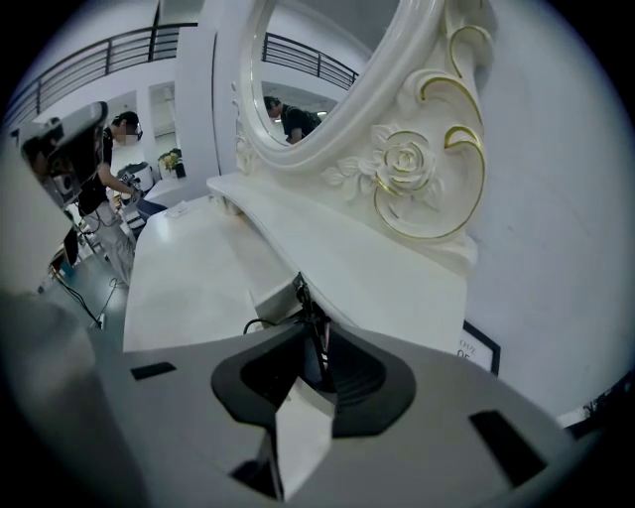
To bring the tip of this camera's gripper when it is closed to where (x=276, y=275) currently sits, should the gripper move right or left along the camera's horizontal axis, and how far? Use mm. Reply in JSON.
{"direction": "left", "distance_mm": 66}

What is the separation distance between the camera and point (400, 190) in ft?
0.485

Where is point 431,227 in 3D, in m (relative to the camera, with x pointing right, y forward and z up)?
(0.129, 0.148, 0.027)

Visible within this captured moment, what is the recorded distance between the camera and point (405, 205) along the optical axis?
0.160 metres

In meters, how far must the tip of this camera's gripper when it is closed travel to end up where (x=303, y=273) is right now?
0.053

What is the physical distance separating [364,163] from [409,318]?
0.187m

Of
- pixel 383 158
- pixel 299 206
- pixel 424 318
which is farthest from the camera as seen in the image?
pixel 299 206

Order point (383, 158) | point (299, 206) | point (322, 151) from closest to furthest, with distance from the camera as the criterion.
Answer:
point (383, 158), point (322, 151), point (299, 206)

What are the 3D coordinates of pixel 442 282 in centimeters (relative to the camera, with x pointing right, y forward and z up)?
(13.8, 13.8, -3.5)

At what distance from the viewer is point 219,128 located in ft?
2.272

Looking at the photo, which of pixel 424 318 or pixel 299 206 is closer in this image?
pixel 424 318

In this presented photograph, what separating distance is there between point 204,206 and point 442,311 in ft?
2.235

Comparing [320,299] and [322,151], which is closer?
[320,299]

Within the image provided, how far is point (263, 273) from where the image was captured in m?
0.254

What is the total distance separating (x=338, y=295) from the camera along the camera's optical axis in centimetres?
12.9

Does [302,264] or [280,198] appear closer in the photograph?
[302,264]

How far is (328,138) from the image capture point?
7.20 inches

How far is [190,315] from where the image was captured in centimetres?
18.4

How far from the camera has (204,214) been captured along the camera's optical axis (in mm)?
420

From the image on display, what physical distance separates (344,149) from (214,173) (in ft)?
3.804

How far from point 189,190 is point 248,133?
35.24 inches

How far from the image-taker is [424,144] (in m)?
0.114

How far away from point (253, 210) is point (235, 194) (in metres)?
0.118

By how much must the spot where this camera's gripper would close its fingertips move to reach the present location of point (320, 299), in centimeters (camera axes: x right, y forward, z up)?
(0.9, 2.7, 0.9)

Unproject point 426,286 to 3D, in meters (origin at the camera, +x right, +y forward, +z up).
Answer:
(0.113, 0.135, -0.037)

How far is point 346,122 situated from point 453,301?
24.1 cm
